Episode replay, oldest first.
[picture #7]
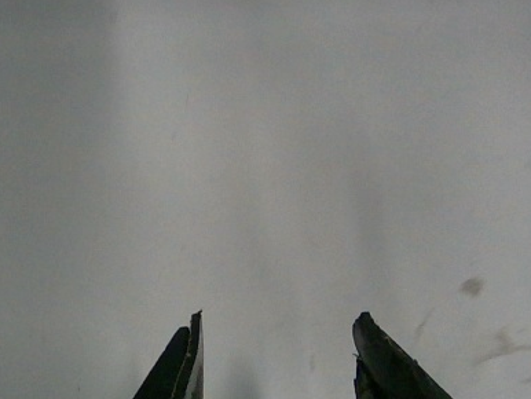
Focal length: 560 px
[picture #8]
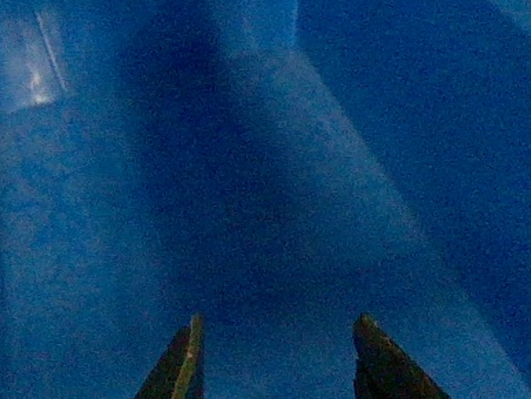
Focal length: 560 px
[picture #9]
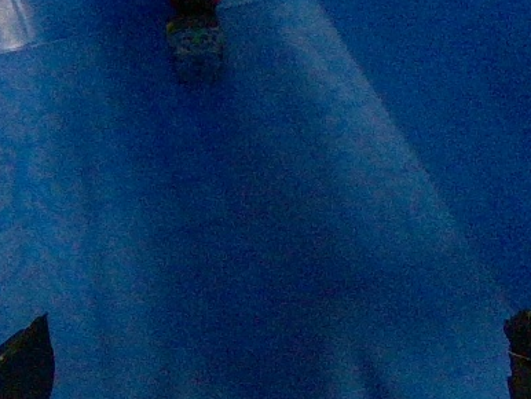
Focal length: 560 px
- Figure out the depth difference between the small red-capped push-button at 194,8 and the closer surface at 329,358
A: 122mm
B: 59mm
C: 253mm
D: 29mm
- A
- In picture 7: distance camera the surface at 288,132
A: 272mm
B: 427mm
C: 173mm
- C
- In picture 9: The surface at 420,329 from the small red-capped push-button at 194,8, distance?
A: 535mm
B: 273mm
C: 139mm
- B
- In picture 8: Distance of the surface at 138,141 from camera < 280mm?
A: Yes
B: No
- B
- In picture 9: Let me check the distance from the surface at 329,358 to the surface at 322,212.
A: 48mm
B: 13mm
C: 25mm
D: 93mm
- D
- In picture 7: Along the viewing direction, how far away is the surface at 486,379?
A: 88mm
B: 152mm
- B
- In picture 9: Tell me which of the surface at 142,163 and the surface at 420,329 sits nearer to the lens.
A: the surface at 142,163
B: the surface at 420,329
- B
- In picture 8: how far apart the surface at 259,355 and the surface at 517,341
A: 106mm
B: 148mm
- B
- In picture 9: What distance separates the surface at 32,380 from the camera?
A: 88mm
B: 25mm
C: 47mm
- A
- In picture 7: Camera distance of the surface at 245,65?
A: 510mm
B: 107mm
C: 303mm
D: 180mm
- D
